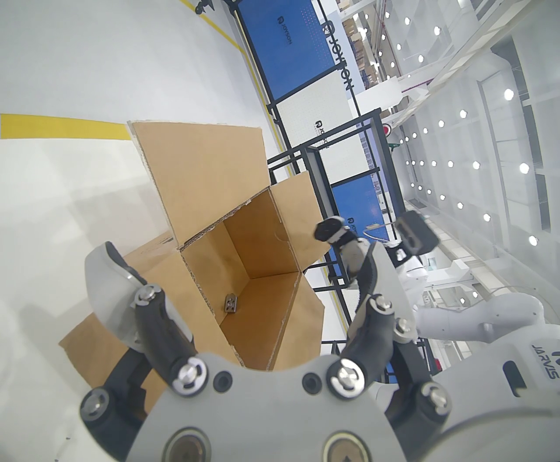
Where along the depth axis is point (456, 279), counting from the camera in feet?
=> 13.9 feet
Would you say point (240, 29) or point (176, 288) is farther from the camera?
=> Point (240, 29)
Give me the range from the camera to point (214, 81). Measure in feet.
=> 6.5 feet
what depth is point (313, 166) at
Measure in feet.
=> 3.5 feet
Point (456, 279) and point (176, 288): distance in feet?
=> 19.1 feet
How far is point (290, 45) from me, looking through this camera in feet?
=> 8.9 feet
